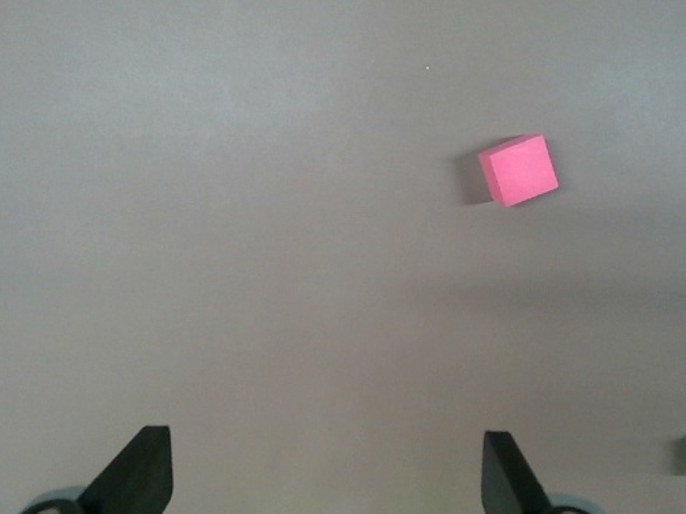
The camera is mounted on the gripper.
What's the distance from my viewpoint to the red cube at (517, 171)? Spell it out.
fifty-five centimetres

Along the viewing direction, how far away is the surface at (283, 248)? Spell it out.
sixty-five centimetres

What's the depth to the surface at (163, 90)? Spell it out.
sixty-two centimetres

